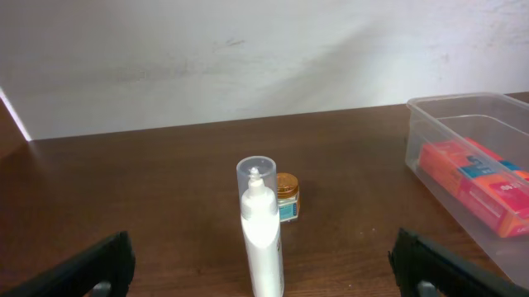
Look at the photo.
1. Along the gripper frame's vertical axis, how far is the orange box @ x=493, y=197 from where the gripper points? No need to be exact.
The gripper's vertical error to the orange box @ x=493, y=197, expressed in its own frame, is 0.08 meters down.
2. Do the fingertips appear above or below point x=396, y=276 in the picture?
The fingertips appear above point x=396, y=276 in the picture.
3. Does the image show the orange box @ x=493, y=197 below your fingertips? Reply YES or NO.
NO.
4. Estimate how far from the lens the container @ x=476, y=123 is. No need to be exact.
The z-distance from the camera to the container @ x=476, y=123 is 0.40 meters.
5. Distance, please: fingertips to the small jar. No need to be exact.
The small jar sits 0.22 meters from the gripper's fingertips.
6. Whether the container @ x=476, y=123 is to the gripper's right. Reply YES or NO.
YES.
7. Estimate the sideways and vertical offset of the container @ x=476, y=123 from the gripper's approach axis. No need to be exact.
The sideways and vertical offset from the gripper's axis to the container @ x=476, y=123 is 0.32 meters right and 0.07 meters down.
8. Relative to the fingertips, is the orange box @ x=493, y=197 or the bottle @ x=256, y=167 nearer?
Of the orange box @ x=493, y=197 and the bottle @ x=256, y=167, the one closer to the gripper's fingertips is the bottle.
